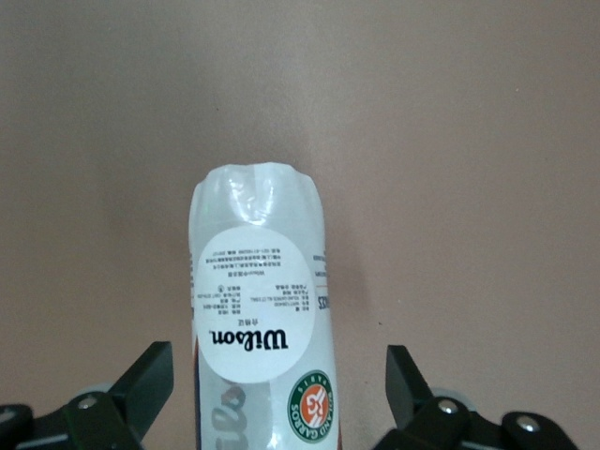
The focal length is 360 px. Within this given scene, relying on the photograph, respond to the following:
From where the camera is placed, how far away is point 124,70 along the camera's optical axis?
266mm

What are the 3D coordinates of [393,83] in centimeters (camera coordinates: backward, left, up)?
(-26.2, -6.5, 10.5)

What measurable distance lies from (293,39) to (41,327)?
0.263 m

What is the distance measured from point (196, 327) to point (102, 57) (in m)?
0.222

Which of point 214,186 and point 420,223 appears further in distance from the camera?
point 420,223

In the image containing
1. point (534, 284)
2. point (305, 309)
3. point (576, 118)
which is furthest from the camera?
point (576, 118)

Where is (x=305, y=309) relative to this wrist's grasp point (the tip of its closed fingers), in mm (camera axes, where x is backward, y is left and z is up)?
(-3, -11, 25)

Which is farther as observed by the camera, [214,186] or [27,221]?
[27,221]

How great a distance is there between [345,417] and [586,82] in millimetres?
287

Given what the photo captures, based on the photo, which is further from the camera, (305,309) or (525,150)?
(525,150)

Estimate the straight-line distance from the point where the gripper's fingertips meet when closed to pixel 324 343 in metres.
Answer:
0.024

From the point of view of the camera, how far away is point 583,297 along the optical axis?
232 millimetres

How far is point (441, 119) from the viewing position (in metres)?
0.256

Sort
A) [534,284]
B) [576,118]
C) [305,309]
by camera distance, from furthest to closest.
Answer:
1. [576,118]
2. [534,284]
3. [305,309]

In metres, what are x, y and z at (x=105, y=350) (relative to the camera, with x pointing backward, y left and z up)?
(-0.229, 0.125, -0.077)

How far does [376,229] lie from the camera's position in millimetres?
242

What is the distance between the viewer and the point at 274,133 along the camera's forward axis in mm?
255

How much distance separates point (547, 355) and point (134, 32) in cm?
36.5

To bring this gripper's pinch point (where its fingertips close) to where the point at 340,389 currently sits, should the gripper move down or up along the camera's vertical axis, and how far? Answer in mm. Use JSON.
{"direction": "down", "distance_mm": 37}

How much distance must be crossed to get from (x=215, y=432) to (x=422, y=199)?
7.24 inches

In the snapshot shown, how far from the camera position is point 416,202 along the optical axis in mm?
245

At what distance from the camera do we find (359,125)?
0.839ft

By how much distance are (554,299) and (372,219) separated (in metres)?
0.127

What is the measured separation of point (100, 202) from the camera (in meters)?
0.247

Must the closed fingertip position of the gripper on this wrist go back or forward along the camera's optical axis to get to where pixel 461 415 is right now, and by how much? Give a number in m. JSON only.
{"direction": "back", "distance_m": 0.063}

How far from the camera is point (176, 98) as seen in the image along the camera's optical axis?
261 mm

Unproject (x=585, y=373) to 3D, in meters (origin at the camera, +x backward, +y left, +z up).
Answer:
(-0.223, -0.175, -0.090)
